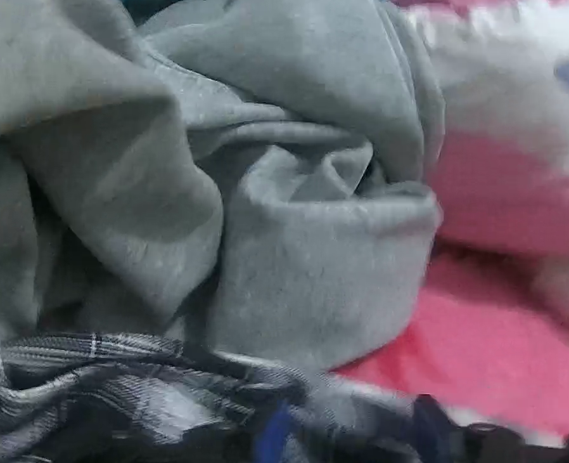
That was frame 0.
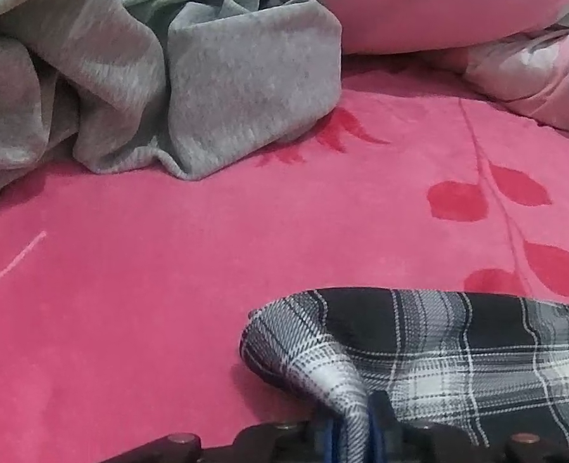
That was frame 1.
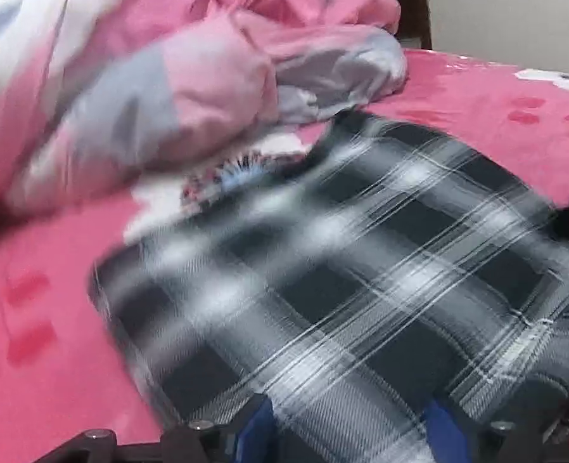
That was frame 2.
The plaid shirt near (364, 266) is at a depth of 21.7 centimetres.
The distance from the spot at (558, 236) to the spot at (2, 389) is 33.5 centimetres.
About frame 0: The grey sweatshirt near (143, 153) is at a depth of 13.3 centimetres.
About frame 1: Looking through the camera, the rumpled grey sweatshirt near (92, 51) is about 21.7 centimetres away.
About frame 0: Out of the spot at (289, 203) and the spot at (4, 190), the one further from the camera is the spot at (289, 203).
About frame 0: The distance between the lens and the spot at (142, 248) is 15.7 centimetres.
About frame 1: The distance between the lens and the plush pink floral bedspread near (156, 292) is 19.7 centimetres.
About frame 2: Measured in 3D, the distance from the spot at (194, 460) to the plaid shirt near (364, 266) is 14.7 centimetres.
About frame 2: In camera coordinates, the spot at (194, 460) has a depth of 8.4 centimetres.
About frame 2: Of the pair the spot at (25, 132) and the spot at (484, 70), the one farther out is the spot at (484, 70).
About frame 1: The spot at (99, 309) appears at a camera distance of 18.5 centimetres.
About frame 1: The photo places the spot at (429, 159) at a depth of 31.9 centimetres.
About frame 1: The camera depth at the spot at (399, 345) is 15.7 centimetres.
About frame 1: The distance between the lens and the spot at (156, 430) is 14.5 centimetres.
